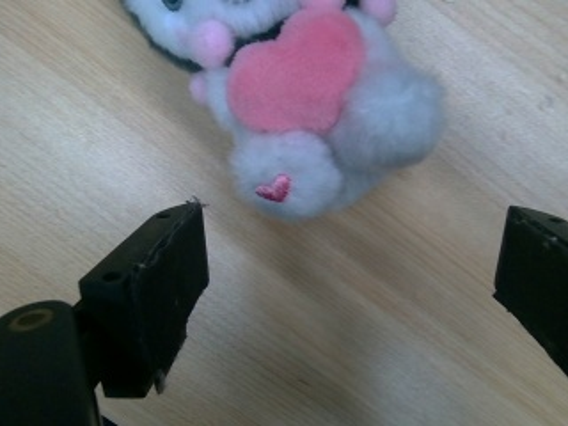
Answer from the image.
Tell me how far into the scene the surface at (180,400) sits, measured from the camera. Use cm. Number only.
14.2
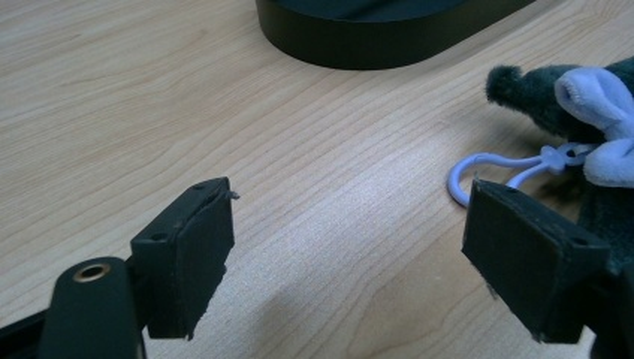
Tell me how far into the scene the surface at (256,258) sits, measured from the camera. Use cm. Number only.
13.1
